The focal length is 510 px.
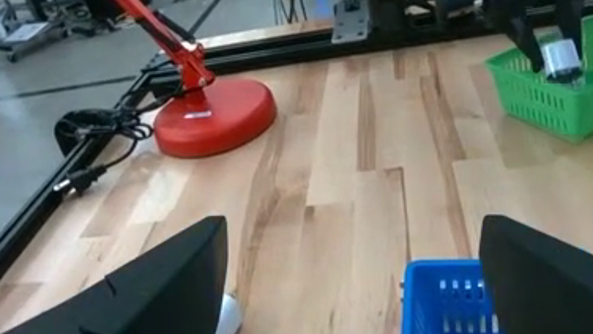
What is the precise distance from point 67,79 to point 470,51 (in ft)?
11.203

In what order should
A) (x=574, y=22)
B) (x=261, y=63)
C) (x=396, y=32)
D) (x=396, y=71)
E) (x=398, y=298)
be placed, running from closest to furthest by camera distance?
(x=398, y=298) → (x=574, y=22) → (x=396, y=71) → (x=396, y=32) → (x=261, y=63)

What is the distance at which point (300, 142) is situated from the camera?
54.6cm

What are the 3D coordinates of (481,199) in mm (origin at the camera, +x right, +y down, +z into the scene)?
(150, 26, 411)

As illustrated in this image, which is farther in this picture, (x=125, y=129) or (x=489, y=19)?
(x=125, y=129)

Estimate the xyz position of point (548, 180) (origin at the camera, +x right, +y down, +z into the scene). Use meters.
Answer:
(0.206, 0.011, 0.411)

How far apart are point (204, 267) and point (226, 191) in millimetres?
414

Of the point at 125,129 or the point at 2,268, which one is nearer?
the point at 2,268

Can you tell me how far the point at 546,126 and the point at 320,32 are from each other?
1.288 ft

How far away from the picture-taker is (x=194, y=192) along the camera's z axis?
510 mm

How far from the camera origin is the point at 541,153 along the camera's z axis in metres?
0.442

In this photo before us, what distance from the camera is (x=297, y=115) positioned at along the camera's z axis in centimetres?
59.5

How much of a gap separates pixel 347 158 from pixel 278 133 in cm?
10.5

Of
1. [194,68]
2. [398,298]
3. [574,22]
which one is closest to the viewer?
[398,298]

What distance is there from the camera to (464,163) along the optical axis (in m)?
0.456

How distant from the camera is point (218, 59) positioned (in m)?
0.760

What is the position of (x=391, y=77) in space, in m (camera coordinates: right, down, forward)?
(0.118, -0.110, 0.623)

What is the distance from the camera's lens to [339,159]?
502 mm

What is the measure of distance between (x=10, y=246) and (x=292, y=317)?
0.967 ft

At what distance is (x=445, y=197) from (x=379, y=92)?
212mm

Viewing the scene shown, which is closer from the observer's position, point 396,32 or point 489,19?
point 489,19

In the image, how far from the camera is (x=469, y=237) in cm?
38.0

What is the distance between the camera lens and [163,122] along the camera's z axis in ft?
1.965
